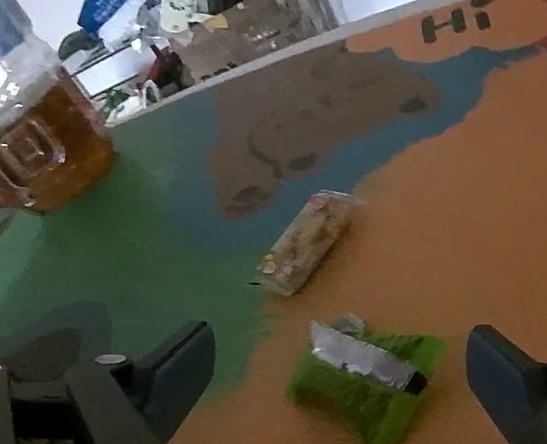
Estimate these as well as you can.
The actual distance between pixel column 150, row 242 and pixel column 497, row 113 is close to 22.2 cm.
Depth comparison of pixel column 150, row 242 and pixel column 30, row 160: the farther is pixel column 30, row 160.
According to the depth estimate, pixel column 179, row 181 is 39.4 cm from the camera.
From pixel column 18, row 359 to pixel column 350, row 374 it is 26.0 cm.
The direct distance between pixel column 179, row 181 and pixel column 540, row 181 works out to 24.4 cm.
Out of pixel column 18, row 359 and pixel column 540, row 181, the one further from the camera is pixel column 18, row 359.
